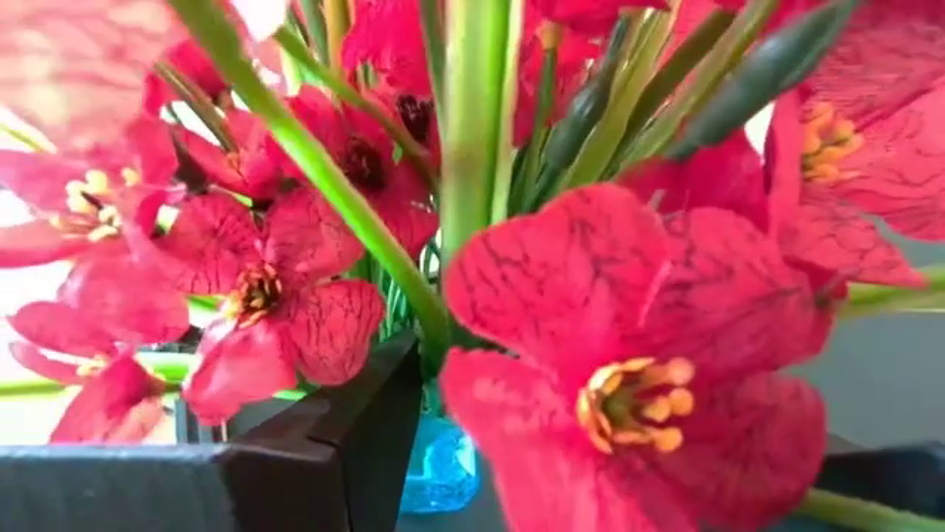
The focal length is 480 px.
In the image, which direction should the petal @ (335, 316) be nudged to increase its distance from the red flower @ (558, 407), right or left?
Left.

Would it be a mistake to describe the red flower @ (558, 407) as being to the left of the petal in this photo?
Yes.

